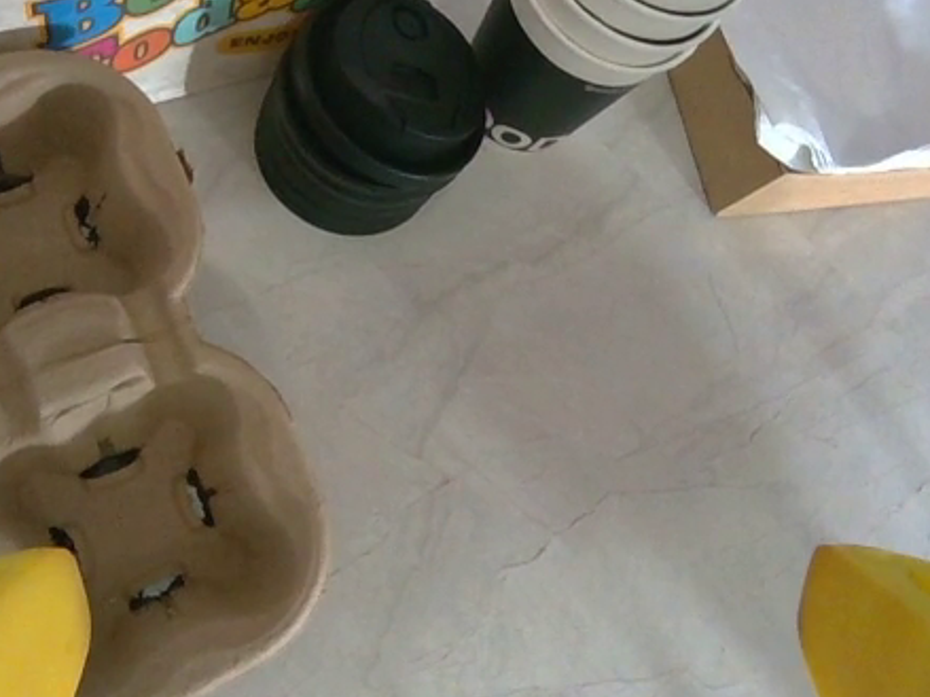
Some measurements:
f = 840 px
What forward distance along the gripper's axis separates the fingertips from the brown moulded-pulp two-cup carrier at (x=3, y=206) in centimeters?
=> Still 21.6 cm.
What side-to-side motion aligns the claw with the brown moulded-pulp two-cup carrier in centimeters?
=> About 15.8 cm to the left, I think.
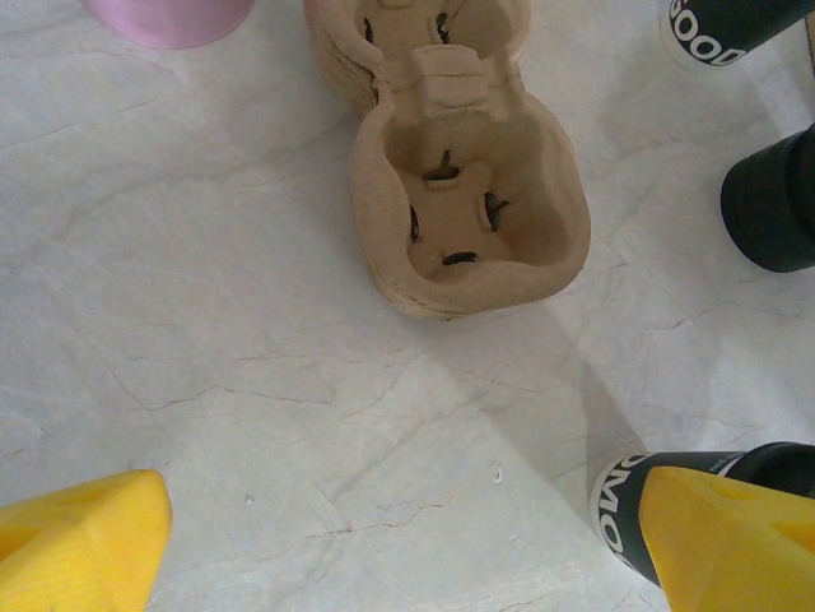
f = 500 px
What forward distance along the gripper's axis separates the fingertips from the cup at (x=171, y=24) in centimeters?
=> Still 24.6 cm.
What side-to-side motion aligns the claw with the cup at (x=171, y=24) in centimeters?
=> About 12.7 cm to the left, I think.
